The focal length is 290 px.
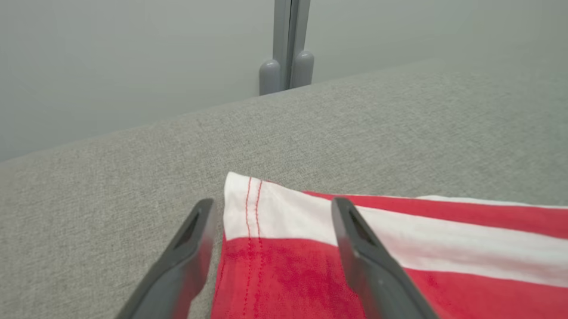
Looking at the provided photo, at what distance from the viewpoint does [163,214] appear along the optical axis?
162mm

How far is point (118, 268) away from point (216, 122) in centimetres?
12.0

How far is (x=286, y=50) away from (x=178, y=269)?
48.4cm

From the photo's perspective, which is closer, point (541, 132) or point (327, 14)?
point (541, 132)

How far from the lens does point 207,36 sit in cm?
42.4

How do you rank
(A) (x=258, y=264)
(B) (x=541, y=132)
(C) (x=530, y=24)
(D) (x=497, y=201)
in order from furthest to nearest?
(C) (x=530, y=24), (B) (x=541, y=132), (D) (x=497, y=201), (A) (x=258, y=264)

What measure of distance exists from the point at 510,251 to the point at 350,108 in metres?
0.145

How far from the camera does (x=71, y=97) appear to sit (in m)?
0.403

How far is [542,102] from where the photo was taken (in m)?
0.273

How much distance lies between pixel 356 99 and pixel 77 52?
35.3cm

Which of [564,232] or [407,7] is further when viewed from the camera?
[407,7]

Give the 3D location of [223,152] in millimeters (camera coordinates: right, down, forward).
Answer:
(-41, -5, 199)

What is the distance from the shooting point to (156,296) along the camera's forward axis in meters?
0.063

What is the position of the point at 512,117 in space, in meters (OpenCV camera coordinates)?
(0.192, -0.036, 0.247)

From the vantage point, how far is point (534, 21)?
0.725 meters

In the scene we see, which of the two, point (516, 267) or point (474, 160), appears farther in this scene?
point (474, 160)

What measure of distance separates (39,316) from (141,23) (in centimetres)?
35.8

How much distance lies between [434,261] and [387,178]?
57 millimetres

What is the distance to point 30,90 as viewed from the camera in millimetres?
373

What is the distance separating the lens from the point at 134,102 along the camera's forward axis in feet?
1.474

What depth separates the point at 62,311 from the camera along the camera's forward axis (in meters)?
0.126

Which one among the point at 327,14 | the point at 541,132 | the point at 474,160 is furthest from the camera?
the point at 327,14

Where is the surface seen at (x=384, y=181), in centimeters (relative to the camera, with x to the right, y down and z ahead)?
(6.2, 1.4, 18.5)
